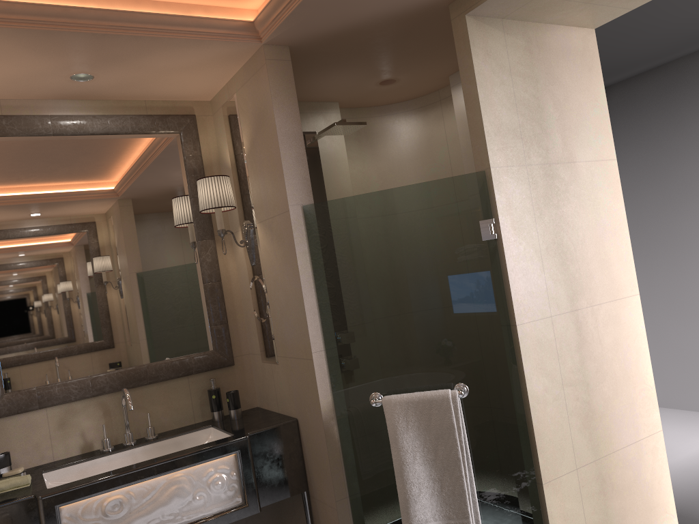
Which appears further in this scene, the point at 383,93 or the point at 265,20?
the point at 383,93

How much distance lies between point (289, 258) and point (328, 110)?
4.29 ft

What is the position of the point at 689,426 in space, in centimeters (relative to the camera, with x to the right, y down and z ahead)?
(244, 118, 435)

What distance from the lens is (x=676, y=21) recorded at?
361 cm

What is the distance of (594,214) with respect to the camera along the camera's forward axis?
106 inches

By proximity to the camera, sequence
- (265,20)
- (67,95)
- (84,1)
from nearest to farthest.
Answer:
(84,1) < (265,20) < (67,95)

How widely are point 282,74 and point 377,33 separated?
46 centimetres

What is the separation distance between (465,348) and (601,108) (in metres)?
3.19

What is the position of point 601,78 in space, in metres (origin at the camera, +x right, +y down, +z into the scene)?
(1.17, -0.85, 2.81)

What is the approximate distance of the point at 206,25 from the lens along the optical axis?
242cm

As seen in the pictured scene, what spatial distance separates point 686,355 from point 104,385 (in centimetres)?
418

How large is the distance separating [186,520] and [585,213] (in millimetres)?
2126

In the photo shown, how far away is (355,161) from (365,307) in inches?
79.1

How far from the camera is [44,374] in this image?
8.83 ft

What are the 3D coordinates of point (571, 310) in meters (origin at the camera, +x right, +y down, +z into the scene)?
(0.94, 0.20, 2.56)

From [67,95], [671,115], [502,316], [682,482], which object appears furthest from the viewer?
[502,316]

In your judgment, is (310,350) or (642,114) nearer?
(310,350)

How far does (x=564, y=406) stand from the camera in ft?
8.13

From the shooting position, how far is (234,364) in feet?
10.3

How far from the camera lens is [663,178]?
465 cm

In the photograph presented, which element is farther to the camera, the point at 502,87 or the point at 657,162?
the point at 657,162

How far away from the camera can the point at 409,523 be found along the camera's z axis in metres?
2.38

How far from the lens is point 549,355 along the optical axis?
246cm
